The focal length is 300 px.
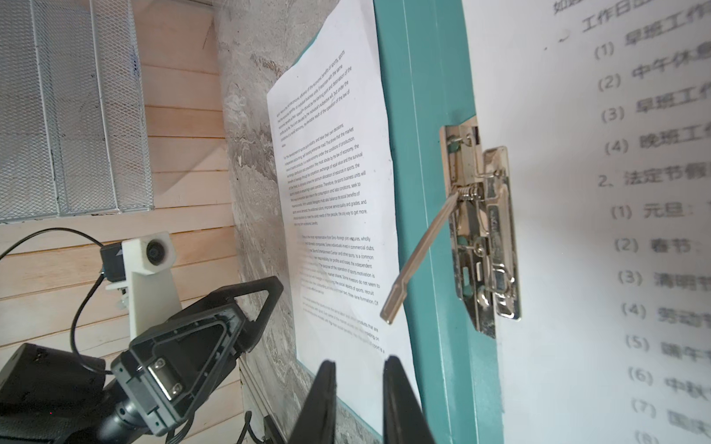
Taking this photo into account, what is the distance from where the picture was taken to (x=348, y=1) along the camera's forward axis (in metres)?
0.198

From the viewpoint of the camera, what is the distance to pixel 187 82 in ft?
1.945

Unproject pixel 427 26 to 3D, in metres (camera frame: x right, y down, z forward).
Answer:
(0.037, -0.095, 0.148)

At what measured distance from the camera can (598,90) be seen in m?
0.096

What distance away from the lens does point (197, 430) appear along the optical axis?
0.677m

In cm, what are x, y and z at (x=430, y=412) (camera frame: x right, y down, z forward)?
(4.5, 10.7, 18.2)

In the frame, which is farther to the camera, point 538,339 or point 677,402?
point 538,339

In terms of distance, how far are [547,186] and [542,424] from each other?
0.302 ft

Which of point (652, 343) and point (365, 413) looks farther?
point (365, 413)

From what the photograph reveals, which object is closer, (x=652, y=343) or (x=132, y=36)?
(x=652, y=343)

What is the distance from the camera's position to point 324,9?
230 mm

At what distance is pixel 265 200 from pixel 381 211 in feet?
0.841

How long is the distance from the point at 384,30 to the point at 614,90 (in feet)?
0.413

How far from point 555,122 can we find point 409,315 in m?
0.127

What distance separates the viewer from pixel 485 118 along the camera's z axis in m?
0.129

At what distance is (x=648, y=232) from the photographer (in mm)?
92

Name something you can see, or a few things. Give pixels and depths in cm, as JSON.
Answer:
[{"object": "files", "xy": [690, 242], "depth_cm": 8.5}]

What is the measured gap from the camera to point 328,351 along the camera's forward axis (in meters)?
0.293
